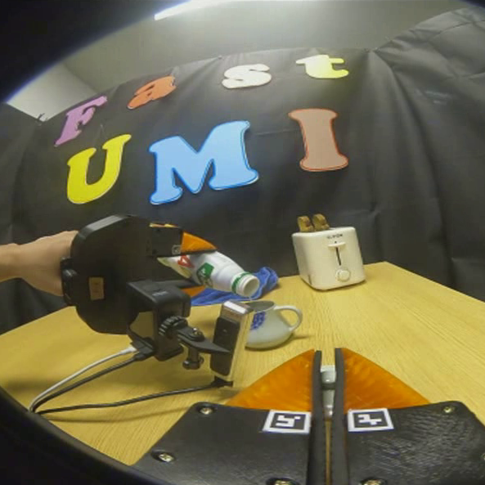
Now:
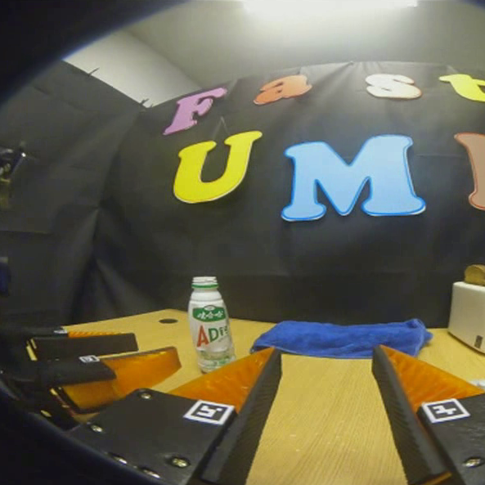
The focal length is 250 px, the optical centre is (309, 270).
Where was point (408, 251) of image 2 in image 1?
[249, 213]
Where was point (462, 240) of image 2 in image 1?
[298, 197]
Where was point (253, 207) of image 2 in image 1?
[130, 197]
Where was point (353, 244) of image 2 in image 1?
[206, 215]
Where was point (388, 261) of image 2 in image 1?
[233, 224]
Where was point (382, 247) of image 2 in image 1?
[227, 213]
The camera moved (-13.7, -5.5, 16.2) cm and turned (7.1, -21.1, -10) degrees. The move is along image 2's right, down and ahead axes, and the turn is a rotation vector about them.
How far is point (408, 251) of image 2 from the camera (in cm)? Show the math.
Match in image 1: (249, 213)
Lens distortion: too large to triangulate
Estimated depth ≈ 61.2 cm
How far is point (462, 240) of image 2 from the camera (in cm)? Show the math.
Match in image 1: (298, 197)
Lens distortion: too large to triangulate
Estimated depth ≈ 56.8 cm
